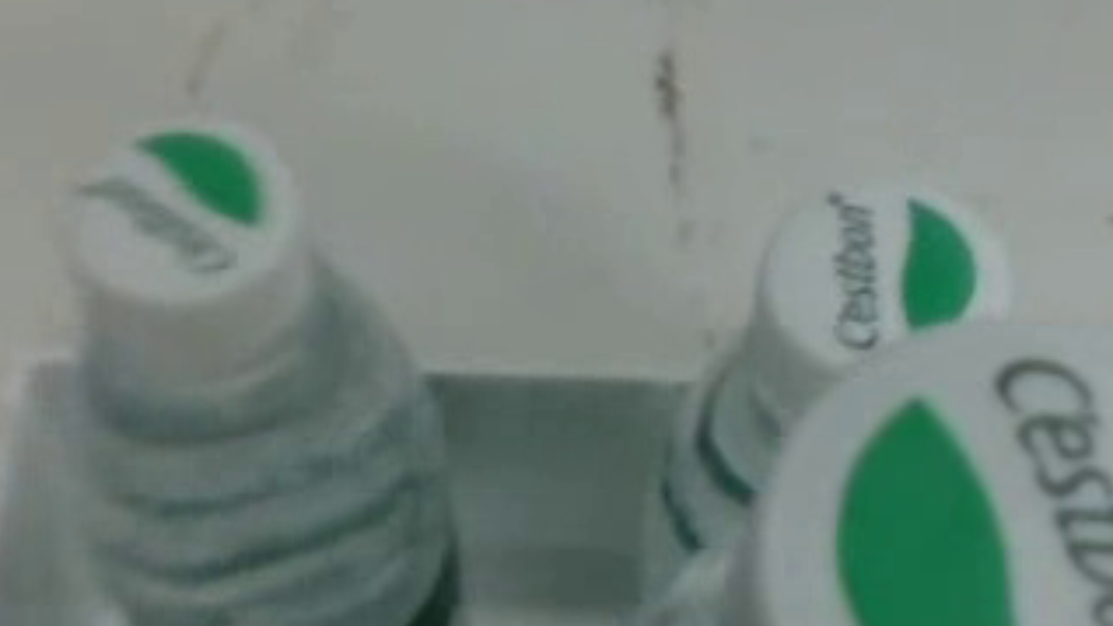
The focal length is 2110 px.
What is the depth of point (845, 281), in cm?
26.4
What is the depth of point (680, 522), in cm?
32.2
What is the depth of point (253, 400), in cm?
29.2
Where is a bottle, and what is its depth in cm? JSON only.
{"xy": [264, 456], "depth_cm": 30.1}
